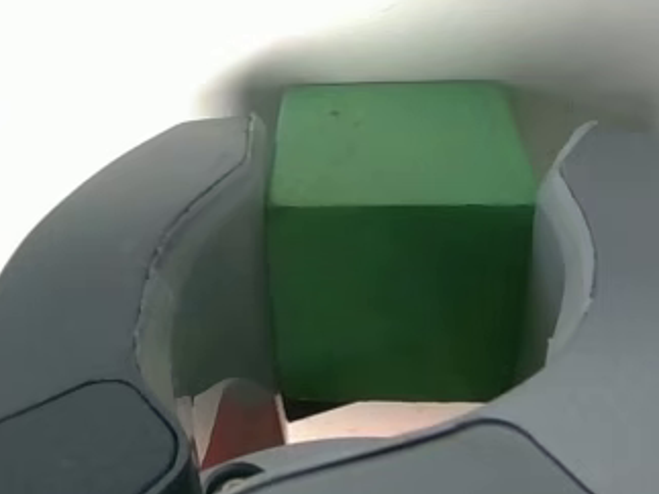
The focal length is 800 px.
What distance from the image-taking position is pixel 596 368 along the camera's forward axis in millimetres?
70

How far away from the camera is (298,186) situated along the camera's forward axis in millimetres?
115

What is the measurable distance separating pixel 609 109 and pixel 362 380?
69 mm

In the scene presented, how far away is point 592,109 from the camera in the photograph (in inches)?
5.86

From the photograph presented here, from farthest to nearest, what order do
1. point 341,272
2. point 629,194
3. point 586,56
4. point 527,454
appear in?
point 586,56, point 341,272, point 629,194, point 527,454

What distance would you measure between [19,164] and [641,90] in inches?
4.83

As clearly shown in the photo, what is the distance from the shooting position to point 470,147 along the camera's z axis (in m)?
0.12

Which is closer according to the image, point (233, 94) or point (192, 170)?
point (192, 170)

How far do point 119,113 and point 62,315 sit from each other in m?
0.08

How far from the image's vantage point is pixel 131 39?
0.14m

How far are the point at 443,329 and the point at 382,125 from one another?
0.112 feet

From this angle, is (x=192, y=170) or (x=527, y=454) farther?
(x=192, y=170)

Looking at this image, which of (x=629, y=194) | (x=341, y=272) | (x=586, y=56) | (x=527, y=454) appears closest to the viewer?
(x=527, y=454)

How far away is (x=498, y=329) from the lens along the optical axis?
4.76 inches

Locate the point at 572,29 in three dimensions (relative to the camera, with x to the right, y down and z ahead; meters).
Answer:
(0.042, -0.038, 0.140)

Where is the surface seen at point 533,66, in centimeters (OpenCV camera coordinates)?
(3.6, -3.2, 14.4)

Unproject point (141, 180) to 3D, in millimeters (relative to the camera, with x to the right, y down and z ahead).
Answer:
(-24, -9, 101)

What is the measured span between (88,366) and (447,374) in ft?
0.21

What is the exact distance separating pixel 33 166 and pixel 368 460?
12.3 centimetres

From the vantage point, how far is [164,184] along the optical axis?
0.10 metres

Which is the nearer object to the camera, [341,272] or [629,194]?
[629,194]

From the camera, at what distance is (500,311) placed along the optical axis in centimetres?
11.9

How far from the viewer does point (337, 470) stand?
2.46 inches
